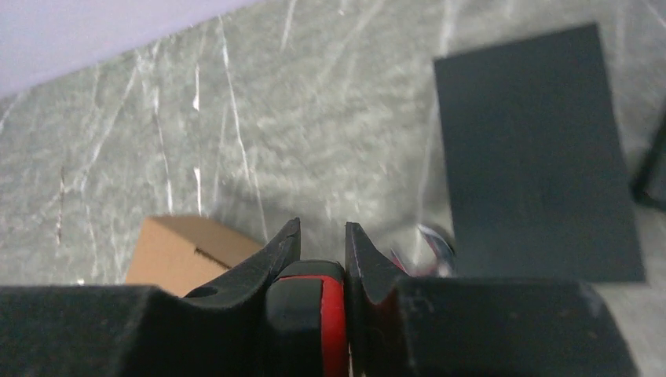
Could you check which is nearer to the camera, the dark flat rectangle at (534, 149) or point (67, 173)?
dark flat rectangle at (534, 149)
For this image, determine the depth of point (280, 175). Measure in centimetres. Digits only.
30.7
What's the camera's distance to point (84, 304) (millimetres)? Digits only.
33
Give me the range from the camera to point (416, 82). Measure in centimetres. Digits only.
27.0
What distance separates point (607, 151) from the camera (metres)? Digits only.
0.198
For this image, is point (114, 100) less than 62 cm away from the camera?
yes
